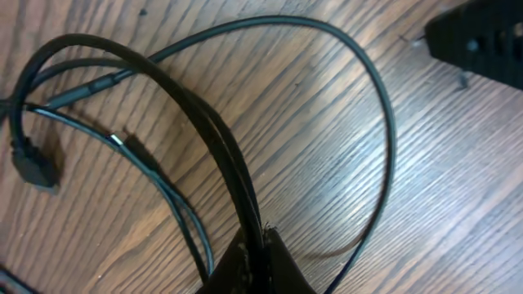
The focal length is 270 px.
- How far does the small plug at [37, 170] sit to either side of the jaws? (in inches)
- It comes to 5.2 inches left.
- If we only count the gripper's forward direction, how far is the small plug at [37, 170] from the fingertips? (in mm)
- Looks like 62 millimeters.
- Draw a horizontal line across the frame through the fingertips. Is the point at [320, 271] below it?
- Yes.
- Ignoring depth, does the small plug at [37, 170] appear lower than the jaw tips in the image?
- No.
